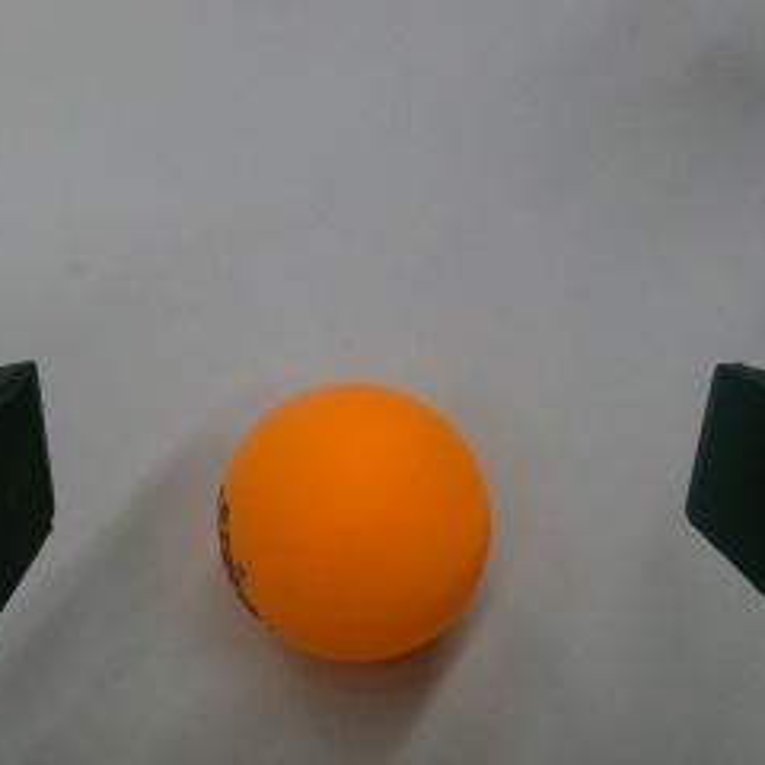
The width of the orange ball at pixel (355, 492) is 0.04 meters.
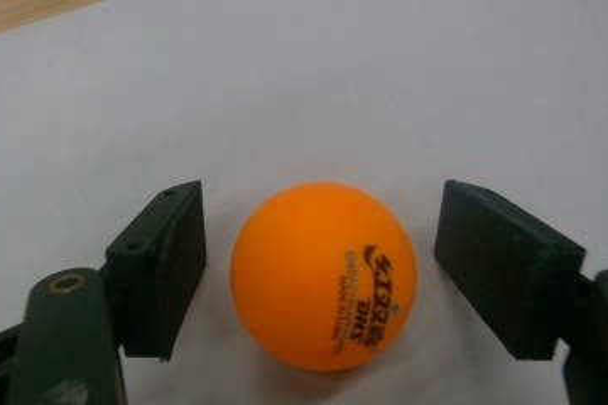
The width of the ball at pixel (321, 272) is 0.04 meters.
